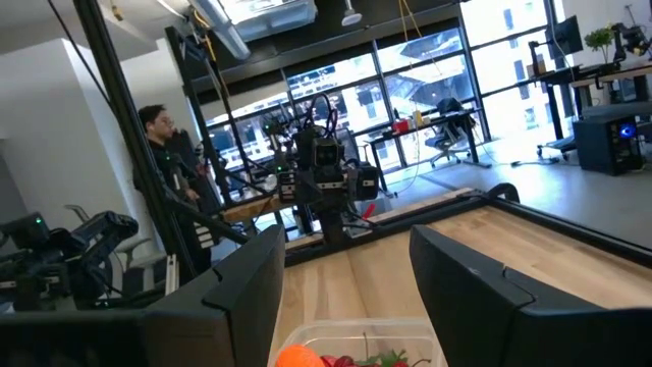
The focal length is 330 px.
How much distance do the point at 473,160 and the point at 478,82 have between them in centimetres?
102.1

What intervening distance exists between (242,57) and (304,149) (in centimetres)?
357.3

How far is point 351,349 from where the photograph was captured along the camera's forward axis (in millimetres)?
365

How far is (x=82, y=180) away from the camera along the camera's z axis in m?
3.149

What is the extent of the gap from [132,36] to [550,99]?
467.3cm

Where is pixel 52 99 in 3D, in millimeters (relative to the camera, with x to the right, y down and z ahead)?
(-2537, -775, 3072)

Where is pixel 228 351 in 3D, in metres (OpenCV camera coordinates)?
(-0.016, 0.028, 0.056)

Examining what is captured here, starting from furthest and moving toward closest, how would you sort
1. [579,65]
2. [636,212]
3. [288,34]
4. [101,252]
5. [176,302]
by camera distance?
[288,34], [579,65], [636,212], [101,252], [176,302]

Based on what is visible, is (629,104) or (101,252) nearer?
(101,252)

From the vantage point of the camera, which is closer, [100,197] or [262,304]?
[262,304]

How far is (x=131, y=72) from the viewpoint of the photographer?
11.669 ft

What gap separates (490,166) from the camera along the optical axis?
4178 millimetres

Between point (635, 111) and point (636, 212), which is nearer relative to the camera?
point (636, 212)

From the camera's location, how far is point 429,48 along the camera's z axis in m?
4.298

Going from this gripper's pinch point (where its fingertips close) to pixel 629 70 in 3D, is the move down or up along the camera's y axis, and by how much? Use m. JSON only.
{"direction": "up", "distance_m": 0.920}

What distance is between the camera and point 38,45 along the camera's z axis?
3027 millimetres

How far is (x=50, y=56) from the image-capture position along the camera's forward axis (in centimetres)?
303.8

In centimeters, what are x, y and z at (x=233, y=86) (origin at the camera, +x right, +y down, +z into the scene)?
(-117.6, -125.0, 431.1)

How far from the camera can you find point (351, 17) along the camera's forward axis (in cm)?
398.9

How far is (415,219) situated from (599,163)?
10.348 ft

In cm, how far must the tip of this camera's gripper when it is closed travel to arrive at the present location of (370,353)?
31.2

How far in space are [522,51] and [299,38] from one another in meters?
2.877

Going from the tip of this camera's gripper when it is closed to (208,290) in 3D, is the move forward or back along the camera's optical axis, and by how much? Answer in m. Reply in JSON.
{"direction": "back", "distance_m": 0.045}

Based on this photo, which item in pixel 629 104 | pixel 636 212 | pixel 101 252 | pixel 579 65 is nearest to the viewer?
pixel 101 252

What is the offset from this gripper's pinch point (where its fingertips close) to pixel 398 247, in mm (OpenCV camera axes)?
(145, 117, 589)

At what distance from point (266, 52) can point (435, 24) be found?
2.208 metres

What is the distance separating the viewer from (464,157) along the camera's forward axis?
4.417 meters
